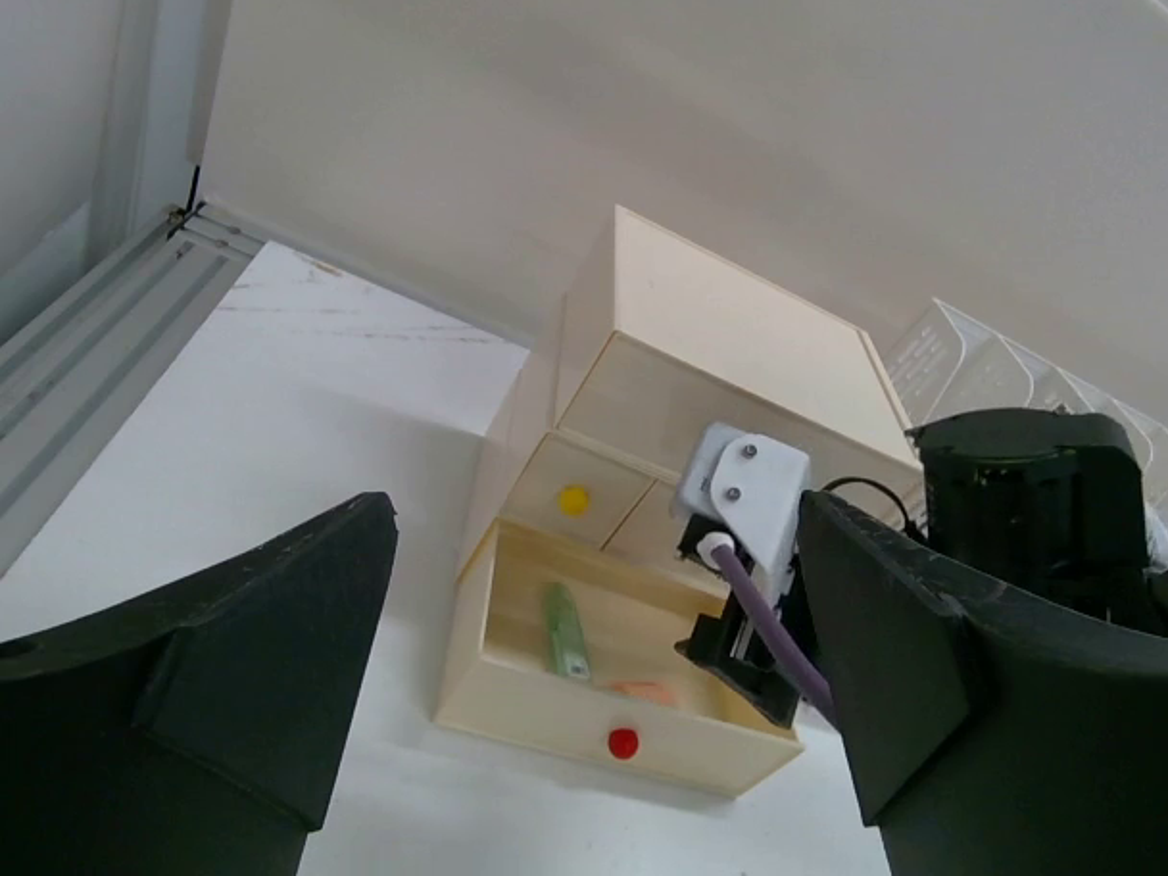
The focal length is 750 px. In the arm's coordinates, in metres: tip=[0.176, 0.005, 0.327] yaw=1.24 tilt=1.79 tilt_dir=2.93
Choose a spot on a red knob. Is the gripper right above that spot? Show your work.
Red knob: pixel (625, 742)
Going straight down, the gripper lands: below the image
Gap right in the image ≈ 0.160 m
Gap up in the image ≈ 0.138 m
Image right, in the arm's axes = (cos(yaw), sin(yaw)) = (cos(1.24), sin(1.24)) = (0.325, 0.946)
Image up, in the arm's axes = (-sin(yaw), cos(yaw)) = (-0.946, 0.325)
Move = gap right * image right + gap up * image up = 0.160 * (0.325, 0.946) + 0.138 * (-0.946, 0.325) = (-0.079, 0.196) m
Target = tip + move = (0.176, 0.005) + (-0.079, 0.196) = (0.097, 0.201) m
Length of the move = sqrt((-0.079)^2 + 0.196^2) = 0.211 m
Lined up (within 0.02 m)? 0.211 >= 0.02, so no
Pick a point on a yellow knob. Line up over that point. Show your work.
Yellow knob: pixel (573, 496)
Going straight down, the gripper lands: below the image
Gap right in the image ≈ 0.080 m
Gap up in the image ≈ 0.238 m
Image right, in the arm's axes = (cos(yaw), sin(yaw)) = (cos(1.24), sin(1.24)) = (0.325, 0.946)
Image up, in the arm's axes = (-sin(yaw), cos(yaw)) = (-0.946, 0.325)
Move = gap right * image right + gap up * image up = 0.080 * (0.325, 0.946) + 0.238 * (-0.946, 0.325) = (-0.199, 0.153) m
Target = tip + move = (0.176, 0.005) + (-0.199, 0.153) = (-0.023, 0.158) m
Length of the move = sqrt((-0.199)^2 + 0.153^2) = 0.251 m
Already lined up (within 0.02 m)? 0.251 >= 0.02, so no
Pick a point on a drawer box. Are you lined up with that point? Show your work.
Drawer box: pixel (711, 742)
Going straight down, the gripper lands: below the image
Gap right in the image ≈ 0.214 m
Gap up in the image ≈ 0.146 m
Image right, in the arm's axes = (cos(yaw), sin(yaw)) = (cos(1.24), sin(1.24)) = (0.325, 0.946)
Image up, in the arm's axes = (-sin(yaw), cos(yaw)) = (-0.946, 0.325)
Move = gap right * image right + gap up * image up = 0.214 * (0.325, 0.946) + 0.146 * (-0.946, 0.325) = (-0.069, 0.250) m
Target = tip + move = (0.176, 0.005) + (-0.069, 0.250) = (0.107, 0.255) m
Length of the move = sqrt((-0.069)^2 + 0.250^2) = 0.259 m
Lined up (within 0.02 m)? 0.259 >= 0.02, so no
